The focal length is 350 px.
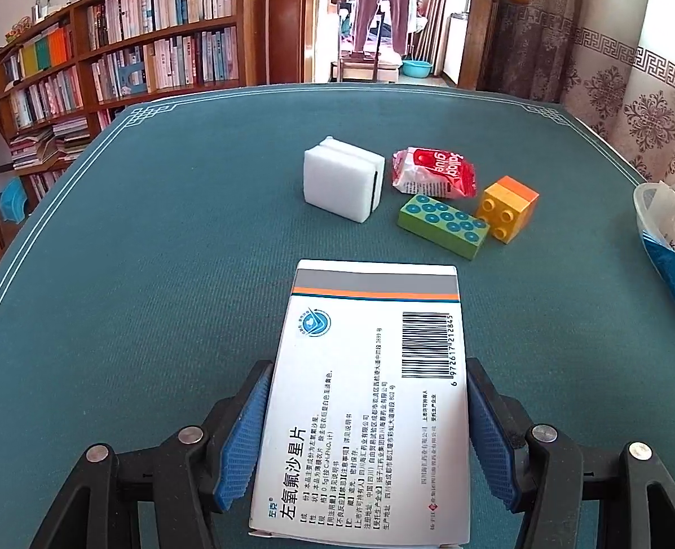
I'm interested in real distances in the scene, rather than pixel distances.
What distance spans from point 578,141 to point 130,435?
1.943 feet

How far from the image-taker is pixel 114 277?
0.21 meters

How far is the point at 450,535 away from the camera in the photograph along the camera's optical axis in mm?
72

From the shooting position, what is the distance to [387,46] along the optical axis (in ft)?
8.31

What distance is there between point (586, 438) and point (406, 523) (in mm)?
125

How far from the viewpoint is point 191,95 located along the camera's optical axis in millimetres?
472

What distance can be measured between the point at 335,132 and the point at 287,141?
0.06 metres

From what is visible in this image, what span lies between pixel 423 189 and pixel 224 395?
0.21 m

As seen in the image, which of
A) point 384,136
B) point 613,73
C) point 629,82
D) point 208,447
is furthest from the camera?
point 613,73

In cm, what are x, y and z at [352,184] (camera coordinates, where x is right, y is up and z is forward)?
(0.9, 6.0, 22.9)

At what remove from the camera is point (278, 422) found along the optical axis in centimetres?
9.9

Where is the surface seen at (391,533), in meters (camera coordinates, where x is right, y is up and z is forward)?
(0.013, -0.070, 0.075)

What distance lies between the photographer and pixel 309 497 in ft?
0.28

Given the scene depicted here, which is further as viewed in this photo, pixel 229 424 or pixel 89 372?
pixel 89 372

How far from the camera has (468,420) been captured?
9.7 cm

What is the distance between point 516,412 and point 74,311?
25.8cm

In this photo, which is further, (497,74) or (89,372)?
(497,74)

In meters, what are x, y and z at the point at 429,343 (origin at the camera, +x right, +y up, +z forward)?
(0.031, -0.023, 0.112)

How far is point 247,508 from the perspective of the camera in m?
0.12

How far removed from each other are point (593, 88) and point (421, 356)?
88.6cm

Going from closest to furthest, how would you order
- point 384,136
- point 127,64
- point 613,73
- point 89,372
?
point 89,372 → point 384,136 → point 613,73 → point 127,64

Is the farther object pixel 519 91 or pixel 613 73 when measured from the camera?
pixel 519 91

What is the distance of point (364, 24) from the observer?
2.09 m
